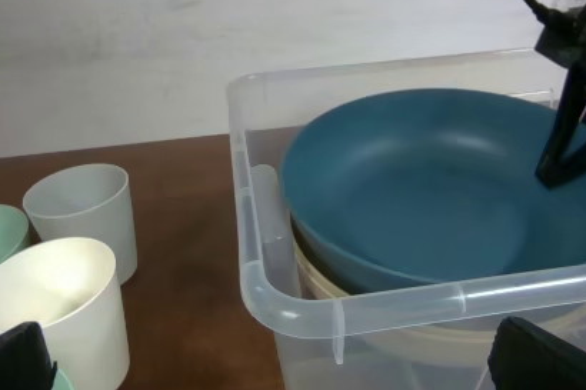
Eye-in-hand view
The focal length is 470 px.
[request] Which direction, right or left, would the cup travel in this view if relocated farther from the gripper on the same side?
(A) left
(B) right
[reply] (A)
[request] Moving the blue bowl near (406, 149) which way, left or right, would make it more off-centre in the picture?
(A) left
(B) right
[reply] (B)
